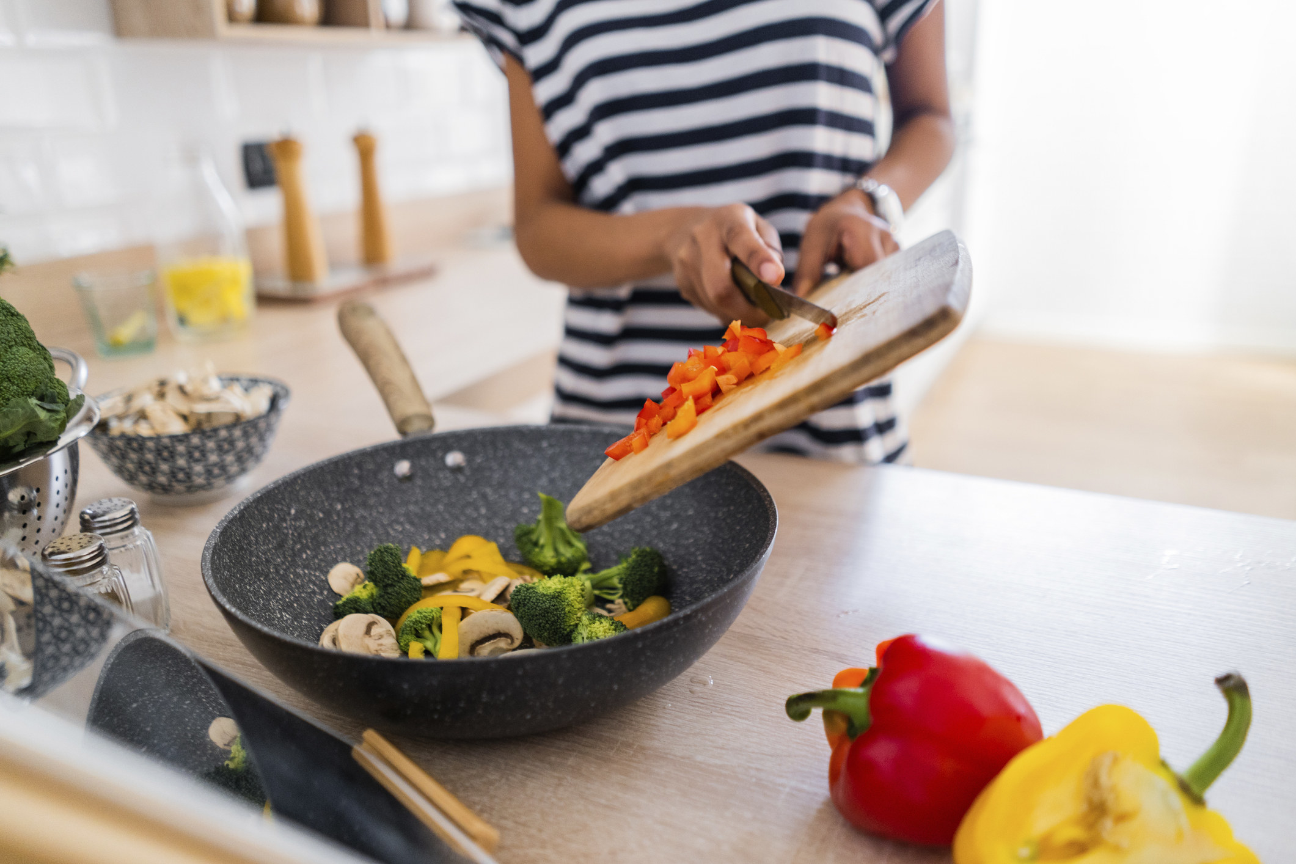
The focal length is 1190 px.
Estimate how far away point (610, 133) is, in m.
1.012
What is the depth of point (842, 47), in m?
0.955
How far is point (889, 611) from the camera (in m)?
0.680
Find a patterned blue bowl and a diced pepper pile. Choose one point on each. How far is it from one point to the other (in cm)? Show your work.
Patterned blue bowl: at (195, 452), depth: about 79.6 cm
Diced pepper pile: at (707, 384), depth: about 62.9 cm
Offset across the image: about 33.6 cm
Depth offset = 79.6 - 62.9 = 16.7 cm
Distance = sqrt(offset across the image^2 + depth offset^2) = sqrt(33.6^2 + 16.7^2) = 37.5 cm
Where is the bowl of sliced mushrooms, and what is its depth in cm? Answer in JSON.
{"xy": [189, 431], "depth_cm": 79.7}
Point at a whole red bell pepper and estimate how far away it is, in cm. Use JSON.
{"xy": [916, 736], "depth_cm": 50.3}
